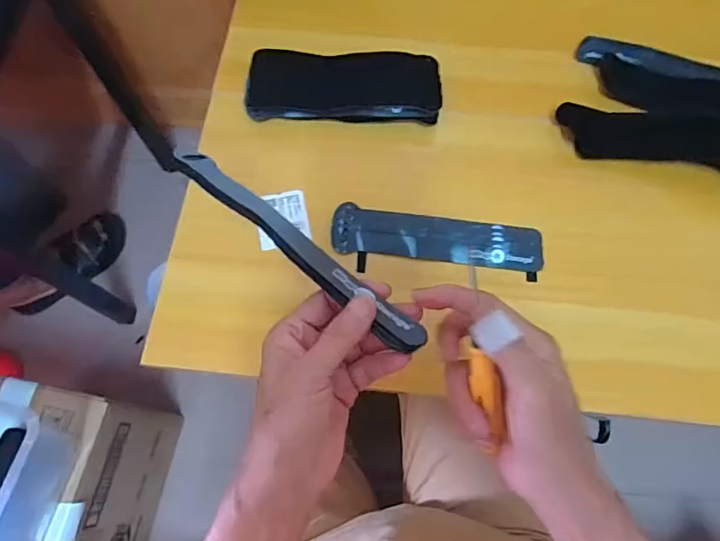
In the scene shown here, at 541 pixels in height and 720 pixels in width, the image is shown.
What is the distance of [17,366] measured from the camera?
36.54 inches

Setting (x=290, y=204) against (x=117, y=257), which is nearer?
(x=290, y=204)

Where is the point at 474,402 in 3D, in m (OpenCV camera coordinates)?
(0.068, 0.077, 0.287)

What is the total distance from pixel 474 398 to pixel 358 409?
438 millimetres

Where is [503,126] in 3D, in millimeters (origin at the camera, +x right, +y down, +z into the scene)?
(154, -154, 521)

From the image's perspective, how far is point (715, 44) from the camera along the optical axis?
0.564 meters

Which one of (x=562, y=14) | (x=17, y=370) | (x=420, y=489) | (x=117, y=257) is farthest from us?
(x=117, y=257)

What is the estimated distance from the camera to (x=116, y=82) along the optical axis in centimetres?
85.4

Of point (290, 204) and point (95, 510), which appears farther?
point (95, 510)

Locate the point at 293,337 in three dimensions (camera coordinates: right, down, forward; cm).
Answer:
(-3.9, 3.9, 28.4)

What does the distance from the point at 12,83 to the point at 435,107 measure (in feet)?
1.893

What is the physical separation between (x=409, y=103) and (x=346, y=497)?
415mm

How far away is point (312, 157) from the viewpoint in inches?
21.77

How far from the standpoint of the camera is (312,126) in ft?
1.789

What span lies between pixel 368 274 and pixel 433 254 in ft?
0.217

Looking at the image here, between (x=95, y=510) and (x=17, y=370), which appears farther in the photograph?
(x=17, y=370)

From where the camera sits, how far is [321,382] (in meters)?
0.257

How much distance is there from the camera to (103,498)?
66.2 centimetres

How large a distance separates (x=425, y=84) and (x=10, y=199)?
613mm

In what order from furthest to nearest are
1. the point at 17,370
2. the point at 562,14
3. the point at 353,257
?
the point at 17,370
the point at 562,14
the point at 353,257

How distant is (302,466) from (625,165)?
0.460 meters

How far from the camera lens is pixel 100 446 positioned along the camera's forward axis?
641mm

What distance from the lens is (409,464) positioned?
53.6cm
